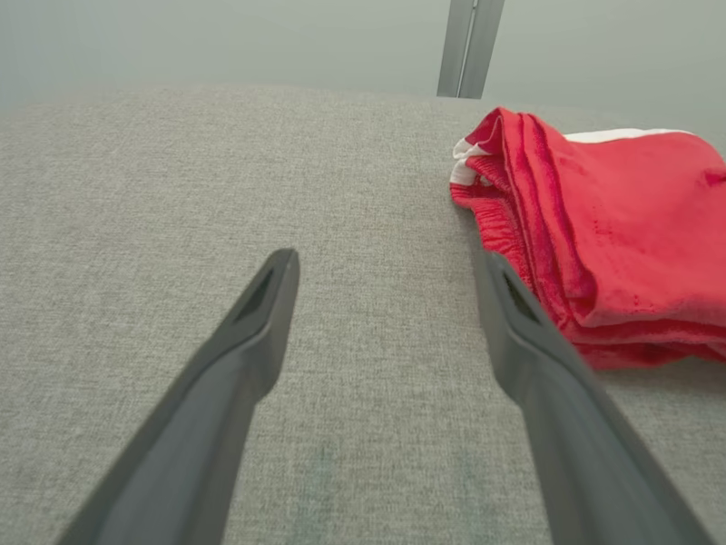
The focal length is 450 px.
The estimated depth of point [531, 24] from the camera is 59.9 cm.
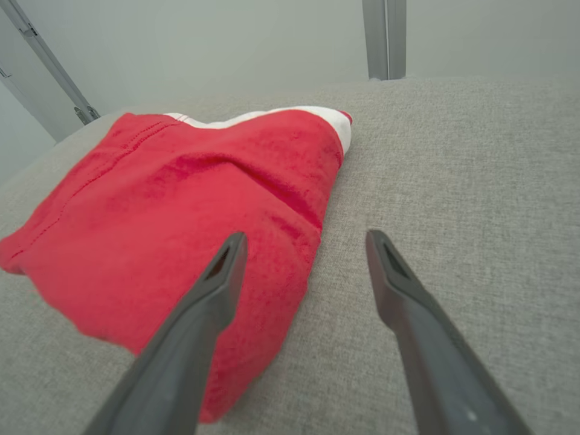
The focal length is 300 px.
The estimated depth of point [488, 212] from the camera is 14.5 cm.
